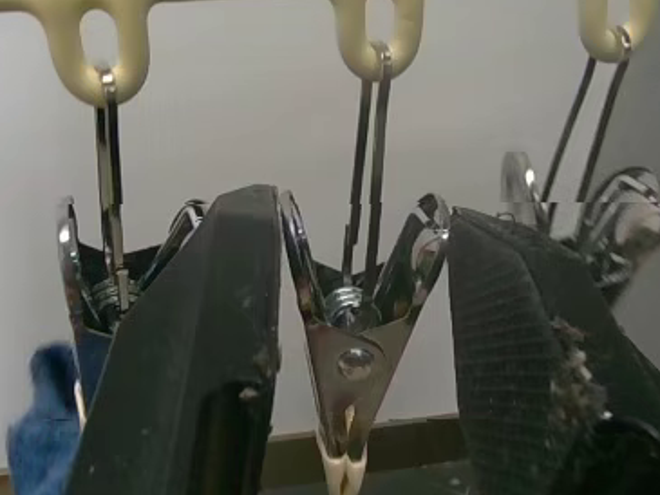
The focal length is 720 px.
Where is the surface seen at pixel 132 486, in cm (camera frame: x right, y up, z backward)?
(-1.6, -1.9, -5.8)

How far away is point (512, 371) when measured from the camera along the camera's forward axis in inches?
3.03

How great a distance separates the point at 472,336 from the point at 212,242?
0.034 metres

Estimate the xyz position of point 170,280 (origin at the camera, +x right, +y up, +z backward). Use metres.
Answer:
(-0.017, -0.004, -0.077)

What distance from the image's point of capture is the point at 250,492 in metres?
0.064

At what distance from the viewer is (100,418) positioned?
64 millimetres

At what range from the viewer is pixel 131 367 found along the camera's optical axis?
68mm

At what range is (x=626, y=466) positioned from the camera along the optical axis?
0.066m

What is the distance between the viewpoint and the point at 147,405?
0.064 meters

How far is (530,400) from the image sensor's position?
2.86 inches

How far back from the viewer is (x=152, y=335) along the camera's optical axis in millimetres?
70

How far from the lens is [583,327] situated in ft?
0.235

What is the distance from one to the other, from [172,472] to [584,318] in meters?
0.042

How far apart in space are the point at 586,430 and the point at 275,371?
0.094 feet

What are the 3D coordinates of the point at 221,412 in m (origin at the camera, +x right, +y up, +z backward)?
(-0.010, -0.014, -0.064)

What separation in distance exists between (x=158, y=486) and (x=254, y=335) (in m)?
0.017

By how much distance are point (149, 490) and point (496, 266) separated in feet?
0.157
